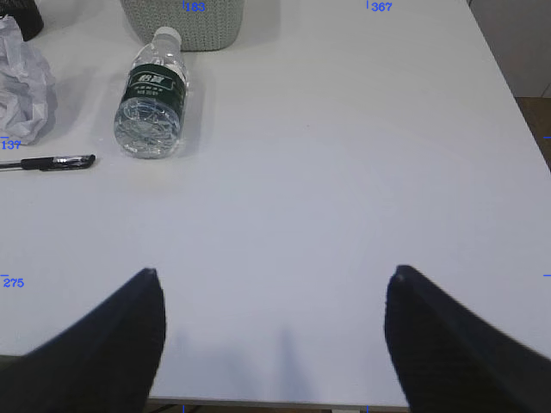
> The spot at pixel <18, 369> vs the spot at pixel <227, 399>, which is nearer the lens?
The spot at pixel <18, 369>, by the look of it.
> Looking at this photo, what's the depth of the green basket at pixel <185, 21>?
The green basket at pixel <185, 21> sits about 50.4 centimetres away.
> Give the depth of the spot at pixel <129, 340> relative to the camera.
Around 9.4 centimetres.
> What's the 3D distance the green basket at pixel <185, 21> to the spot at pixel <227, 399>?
About 41.0 centimetres, straight-line.
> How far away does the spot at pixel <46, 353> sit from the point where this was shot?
Close to 7.7 centimetres.
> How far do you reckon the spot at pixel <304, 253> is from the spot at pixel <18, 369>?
Straight line: 30.5 centimetres.
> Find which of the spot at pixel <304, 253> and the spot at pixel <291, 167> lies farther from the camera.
The spot at pixel <291, 167>, it's more distant.
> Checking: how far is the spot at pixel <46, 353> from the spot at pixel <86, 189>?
roughly 36.1 centimetres
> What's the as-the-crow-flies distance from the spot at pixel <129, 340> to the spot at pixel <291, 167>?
approx 34.6 centimetres
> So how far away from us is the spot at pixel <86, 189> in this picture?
40.8 centimetres or so.
